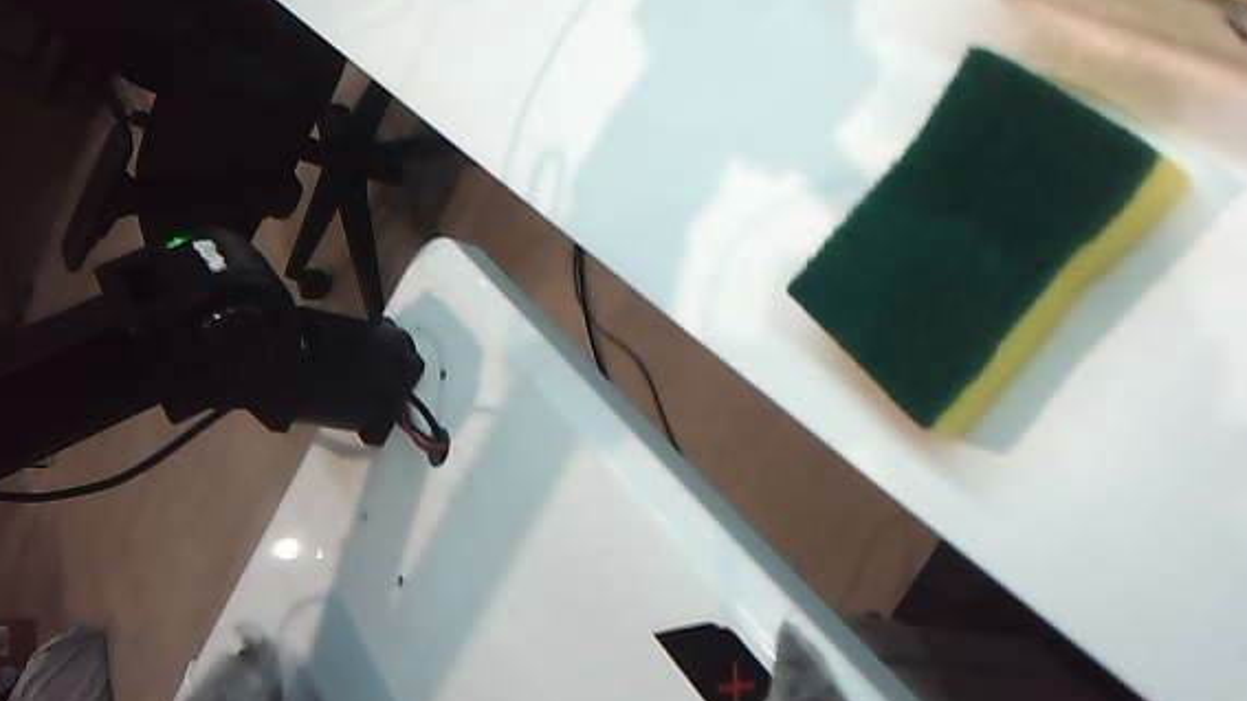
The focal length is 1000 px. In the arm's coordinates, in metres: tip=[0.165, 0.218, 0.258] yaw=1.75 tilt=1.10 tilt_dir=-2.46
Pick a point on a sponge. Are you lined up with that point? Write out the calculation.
Sponge: at (1017, 192)
Going straight down, the gripper lands at: (1241, 641)
Error right in the image ≈ -0.032 m
Error up in the image ≈ 0.123 m
Image right, in the arm's axes = (cos(yaw), sin(yaw)) = (cos(1.75), sin(1.75)) = (-0.178, 0.984)
Image up, in the arm's axes = (-sin(yaw), cos(yaw)) = (-0.984, -0.178)
Move = error right × image right + error up × image up = -0.032 × (-0.178, 0.984) + 0.123 × (-0.984, -0.178) = (-0.115, -0.053) m
Goal = tip + move = (0.165, 0.218) + (-0.115, -0.053) = (0.050, 0.165) m
Length of the move = √((-0.115)² + (-0.053)²) = 0.127 m
Lined up (within 0.02 m)? 0.127 ≥ 0.02, so no
